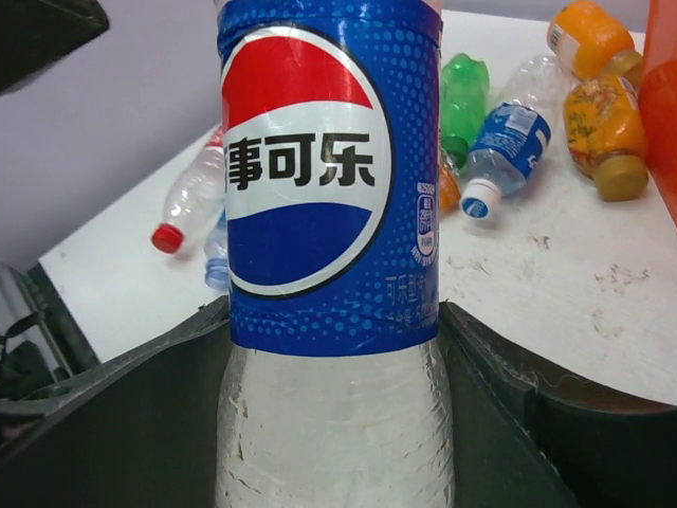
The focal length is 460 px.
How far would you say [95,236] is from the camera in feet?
2.012

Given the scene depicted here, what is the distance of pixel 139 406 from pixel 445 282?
35.1 centimetres

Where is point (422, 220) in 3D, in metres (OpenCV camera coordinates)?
(0.018, -0.007, 0.097)

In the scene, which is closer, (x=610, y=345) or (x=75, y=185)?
(x=610, y=345)

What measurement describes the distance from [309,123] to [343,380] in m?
0.051

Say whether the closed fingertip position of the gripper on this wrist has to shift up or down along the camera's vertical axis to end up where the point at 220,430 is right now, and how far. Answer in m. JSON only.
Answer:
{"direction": "down", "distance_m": 0.025}

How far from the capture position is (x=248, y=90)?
91mm

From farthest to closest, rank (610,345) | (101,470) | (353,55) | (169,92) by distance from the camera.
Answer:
1. (169,92)
2. (610,345)
3. (353,55)
4. (101,470)

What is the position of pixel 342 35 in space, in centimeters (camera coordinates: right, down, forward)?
(0.1, -4.1, 8.6)

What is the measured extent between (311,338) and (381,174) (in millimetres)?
35

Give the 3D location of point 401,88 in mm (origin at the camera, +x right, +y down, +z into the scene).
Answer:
(12, -33, 90)

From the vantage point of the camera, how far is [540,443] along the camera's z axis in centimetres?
6.8

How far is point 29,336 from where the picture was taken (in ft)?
1.698

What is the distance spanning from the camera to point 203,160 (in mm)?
554

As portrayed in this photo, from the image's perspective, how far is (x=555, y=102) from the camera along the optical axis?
441 millimetres

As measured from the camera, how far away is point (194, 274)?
19.89 inches

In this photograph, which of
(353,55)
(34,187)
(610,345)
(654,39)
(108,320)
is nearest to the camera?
(353,55)

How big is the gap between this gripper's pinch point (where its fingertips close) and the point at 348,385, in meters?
0.057

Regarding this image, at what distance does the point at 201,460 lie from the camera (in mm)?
106

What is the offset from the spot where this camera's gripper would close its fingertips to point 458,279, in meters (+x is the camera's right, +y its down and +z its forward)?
(0.105, 0.005, 0.249)

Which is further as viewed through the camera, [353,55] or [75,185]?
[75,185]

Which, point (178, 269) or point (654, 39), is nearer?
point (654, 39)

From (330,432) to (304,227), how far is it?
4.3cm

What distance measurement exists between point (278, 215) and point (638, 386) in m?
0.316

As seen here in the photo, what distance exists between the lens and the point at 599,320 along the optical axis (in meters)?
0.338

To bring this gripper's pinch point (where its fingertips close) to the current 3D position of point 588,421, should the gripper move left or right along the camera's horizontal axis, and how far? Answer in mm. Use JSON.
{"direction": "right", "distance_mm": 31}
